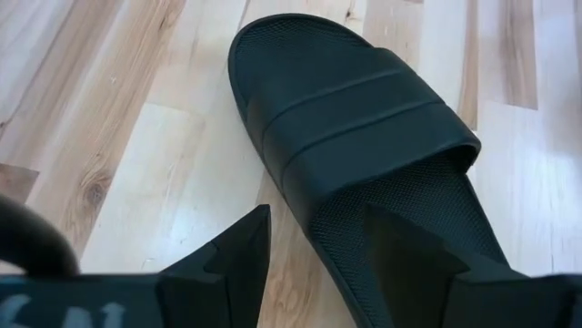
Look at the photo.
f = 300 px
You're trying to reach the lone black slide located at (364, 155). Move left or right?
right
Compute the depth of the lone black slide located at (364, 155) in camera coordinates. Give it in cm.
12.7
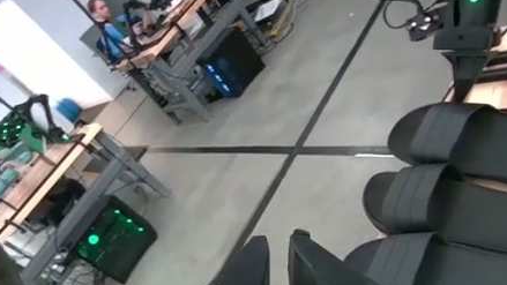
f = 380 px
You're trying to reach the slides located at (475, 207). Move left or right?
right
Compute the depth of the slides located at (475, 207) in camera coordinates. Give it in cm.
45.8
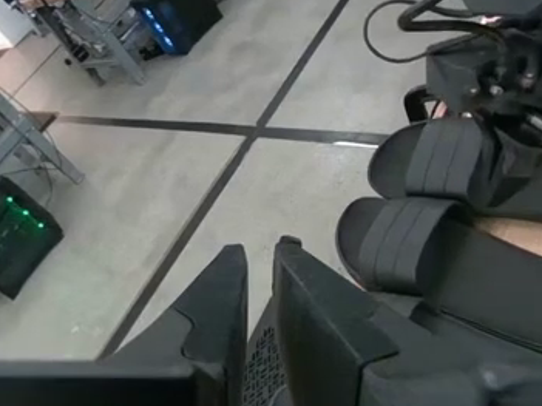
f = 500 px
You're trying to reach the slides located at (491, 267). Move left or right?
right
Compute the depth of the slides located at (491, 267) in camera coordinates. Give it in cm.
43.9
